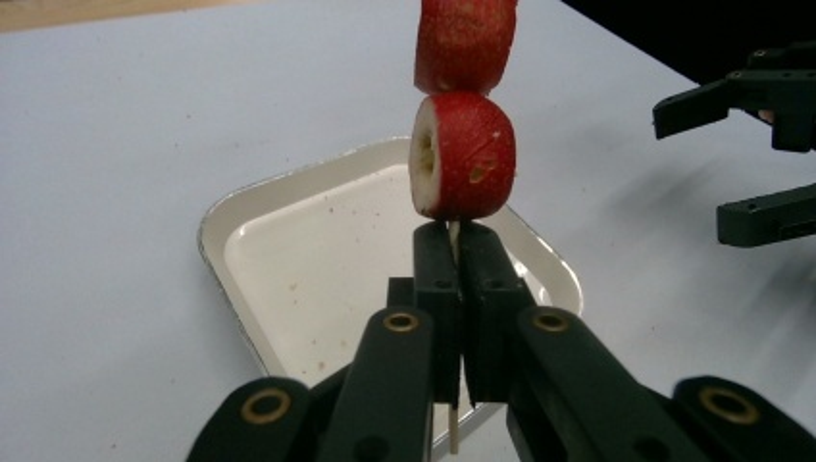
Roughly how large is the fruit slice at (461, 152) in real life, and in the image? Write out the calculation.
Real size ≈ 2.7 cm
Edges: (461, 93), (461, 218)
Size in the image = 218 - 93 = 125 px
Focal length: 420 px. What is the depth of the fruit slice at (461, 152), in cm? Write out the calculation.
Depth = focal length × real size / size in the image = 420 × 2.7 / 125 = 9.1 cm
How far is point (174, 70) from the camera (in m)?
0.292
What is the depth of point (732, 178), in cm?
32.2
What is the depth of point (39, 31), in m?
0.295
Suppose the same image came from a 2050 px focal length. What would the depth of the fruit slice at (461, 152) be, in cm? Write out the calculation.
Depth = focal length × real size / size in the image = 2050 × 2.7 / 125 = 44.3 cm
